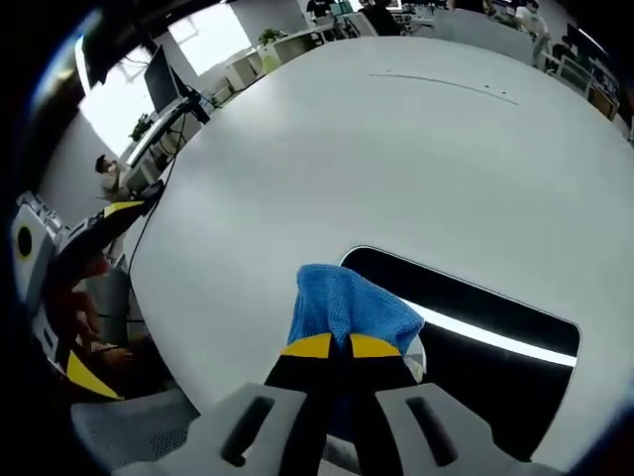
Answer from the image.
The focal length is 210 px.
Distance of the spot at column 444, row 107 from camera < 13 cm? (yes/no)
no

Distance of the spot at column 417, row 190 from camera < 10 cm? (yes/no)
no

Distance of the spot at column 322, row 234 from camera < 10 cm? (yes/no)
no

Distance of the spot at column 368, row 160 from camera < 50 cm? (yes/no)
yes

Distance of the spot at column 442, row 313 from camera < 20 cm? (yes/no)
yes

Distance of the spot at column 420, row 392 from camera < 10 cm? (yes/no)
yes

